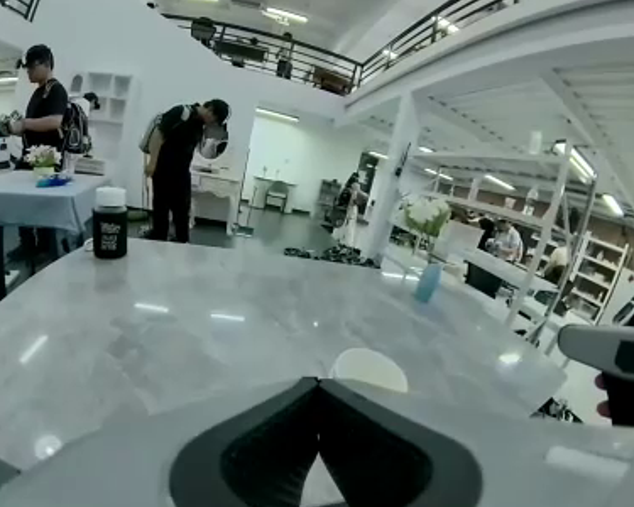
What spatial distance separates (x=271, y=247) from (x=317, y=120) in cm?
355.0

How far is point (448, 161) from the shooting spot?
102.35 inches

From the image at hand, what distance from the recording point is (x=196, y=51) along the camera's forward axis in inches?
108.16

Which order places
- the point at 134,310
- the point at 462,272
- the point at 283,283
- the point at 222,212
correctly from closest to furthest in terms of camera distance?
1. the point at 134,310
2. the point at 283,283
3. the point at 462,272
4. the point at 222,212

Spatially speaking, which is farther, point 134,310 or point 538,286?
point 538,286

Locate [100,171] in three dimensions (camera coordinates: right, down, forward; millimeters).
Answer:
(-2686, -1016, 2533)

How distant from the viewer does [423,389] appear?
361mm

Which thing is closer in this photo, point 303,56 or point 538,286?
point 538,286

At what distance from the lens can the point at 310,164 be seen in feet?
18.110

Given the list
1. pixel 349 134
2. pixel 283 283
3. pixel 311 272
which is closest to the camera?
pixel 283 283

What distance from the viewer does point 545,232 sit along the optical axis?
51.03 inches

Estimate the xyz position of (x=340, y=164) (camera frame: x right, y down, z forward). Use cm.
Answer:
(54.2, -204.8, 566.5)

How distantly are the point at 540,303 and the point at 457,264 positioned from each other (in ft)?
4.083

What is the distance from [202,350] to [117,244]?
37.2cm

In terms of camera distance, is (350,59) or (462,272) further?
(350,59)

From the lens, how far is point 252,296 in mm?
527

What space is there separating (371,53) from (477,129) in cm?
286.5

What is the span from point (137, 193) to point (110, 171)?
0.473 metres

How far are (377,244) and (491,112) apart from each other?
2592 millimetres

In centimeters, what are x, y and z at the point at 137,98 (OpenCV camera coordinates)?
(-235.3, -202.9, 263.8)

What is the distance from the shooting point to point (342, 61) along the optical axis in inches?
189.36

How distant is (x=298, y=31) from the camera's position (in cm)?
478.1

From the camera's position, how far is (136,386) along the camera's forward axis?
0.246 meters
